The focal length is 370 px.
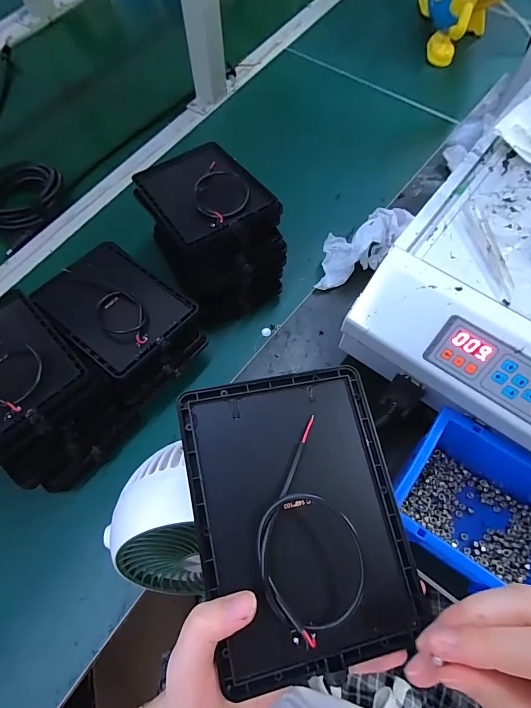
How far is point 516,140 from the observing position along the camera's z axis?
1.268 ft

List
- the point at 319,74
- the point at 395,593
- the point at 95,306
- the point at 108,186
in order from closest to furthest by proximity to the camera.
the point at 395,593 → the point at 95,306 → the point at 108,186 → the point at 319,74

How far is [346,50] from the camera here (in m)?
0.807

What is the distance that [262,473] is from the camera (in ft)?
0.678

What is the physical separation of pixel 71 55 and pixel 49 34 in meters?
0.052

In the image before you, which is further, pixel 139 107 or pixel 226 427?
pixel 139 107

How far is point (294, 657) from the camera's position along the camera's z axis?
171 mm

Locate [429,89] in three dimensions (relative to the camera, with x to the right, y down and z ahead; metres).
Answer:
(0.318, -0.501, 0.777)

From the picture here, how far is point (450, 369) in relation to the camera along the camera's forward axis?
1.021ft

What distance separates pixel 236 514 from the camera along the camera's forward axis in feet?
0.643

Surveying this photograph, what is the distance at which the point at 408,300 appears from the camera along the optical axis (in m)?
0.322

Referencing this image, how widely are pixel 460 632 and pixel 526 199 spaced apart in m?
0.377

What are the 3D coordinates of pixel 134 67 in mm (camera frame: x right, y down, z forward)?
(-338, -729, 1057)

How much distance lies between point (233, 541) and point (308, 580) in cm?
4.7

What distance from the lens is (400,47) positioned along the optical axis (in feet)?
2.716

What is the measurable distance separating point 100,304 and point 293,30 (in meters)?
0.739

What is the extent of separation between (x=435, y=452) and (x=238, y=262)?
306mm

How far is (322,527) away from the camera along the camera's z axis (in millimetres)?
200

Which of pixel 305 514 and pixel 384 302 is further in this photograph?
pixel 384 302

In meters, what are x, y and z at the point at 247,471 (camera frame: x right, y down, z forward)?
(-0.010, 0.070, 0.206)

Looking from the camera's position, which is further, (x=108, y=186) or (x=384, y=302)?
(x=108, y=186)

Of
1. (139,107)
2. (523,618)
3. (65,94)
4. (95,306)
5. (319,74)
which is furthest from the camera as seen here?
(139,107)

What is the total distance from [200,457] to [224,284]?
0.963ft
